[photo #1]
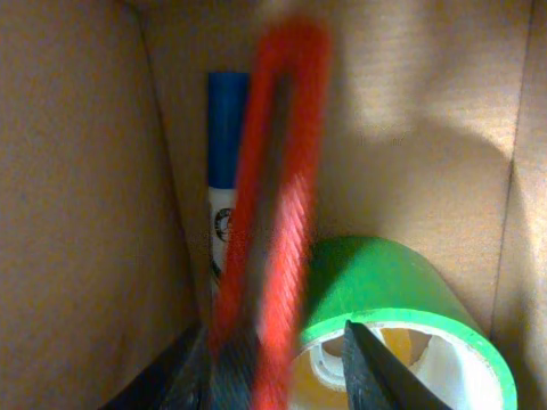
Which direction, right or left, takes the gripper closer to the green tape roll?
right
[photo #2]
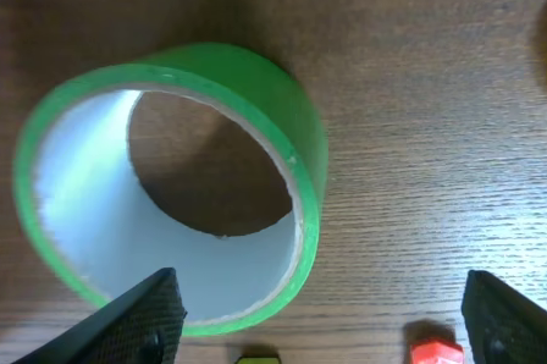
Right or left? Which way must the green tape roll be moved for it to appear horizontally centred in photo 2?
right
